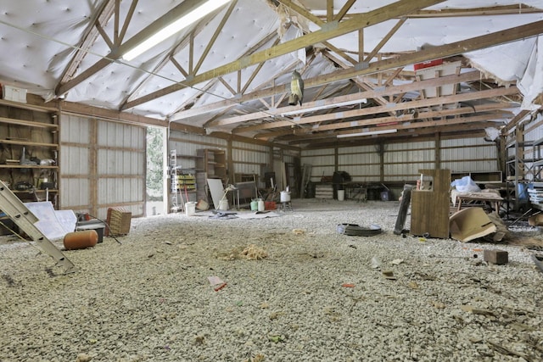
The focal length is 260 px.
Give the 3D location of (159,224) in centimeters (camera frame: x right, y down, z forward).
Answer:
(-282, 108, 649)

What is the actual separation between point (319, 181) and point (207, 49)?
39.2ft

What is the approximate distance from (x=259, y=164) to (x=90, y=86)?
8.23m

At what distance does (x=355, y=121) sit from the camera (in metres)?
10.1

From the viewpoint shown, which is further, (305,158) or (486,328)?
(305,158)

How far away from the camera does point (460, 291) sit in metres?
2.37

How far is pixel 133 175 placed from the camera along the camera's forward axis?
786 centimetres

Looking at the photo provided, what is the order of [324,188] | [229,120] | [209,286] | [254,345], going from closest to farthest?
[254,345], [209,286], [229,120], [324,188]

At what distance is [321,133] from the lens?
40.9 ft

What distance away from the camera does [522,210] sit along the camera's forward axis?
20.9 ft

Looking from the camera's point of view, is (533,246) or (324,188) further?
(324,188)

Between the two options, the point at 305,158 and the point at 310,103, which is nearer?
the point at 310,103

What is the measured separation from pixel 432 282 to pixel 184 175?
8.14m

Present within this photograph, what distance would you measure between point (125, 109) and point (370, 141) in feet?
38.7

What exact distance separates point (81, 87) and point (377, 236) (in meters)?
7.01

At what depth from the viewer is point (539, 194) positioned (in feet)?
15.7

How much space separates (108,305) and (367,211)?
25.7 ft

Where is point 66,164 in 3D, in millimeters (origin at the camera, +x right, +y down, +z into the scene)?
(-5027, -416, 6355)

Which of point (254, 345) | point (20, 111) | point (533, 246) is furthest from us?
point (20, 111)

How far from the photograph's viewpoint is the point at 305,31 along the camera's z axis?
5.26 meters

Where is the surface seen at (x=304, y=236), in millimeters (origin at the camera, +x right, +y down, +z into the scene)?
(612, 1033, 4852)

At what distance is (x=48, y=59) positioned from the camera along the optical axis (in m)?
4.81

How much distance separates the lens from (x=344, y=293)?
2.36 metres
